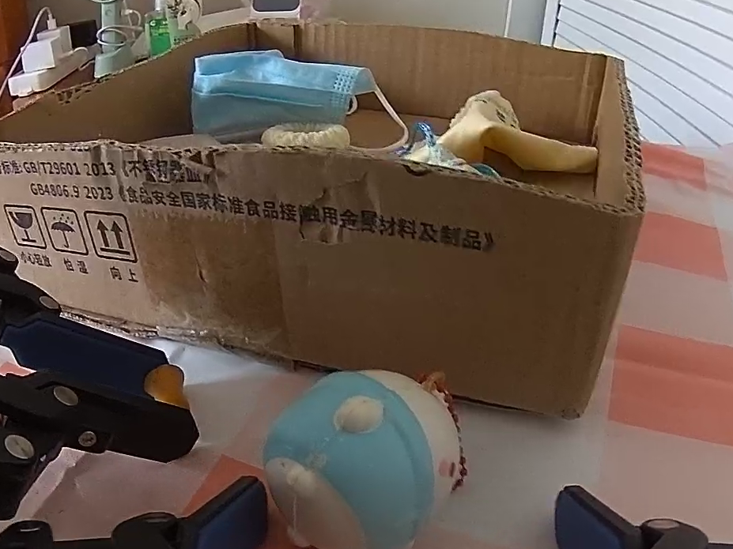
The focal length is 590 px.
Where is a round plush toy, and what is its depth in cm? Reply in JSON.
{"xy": [364, 456], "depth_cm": 12.4}
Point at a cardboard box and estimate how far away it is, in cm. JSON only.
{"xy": [334, 260], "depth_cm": 16.4}
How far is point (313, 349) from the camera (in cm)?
19.0
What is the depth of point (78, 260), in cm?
19.2
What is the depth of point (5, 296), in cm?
14.3
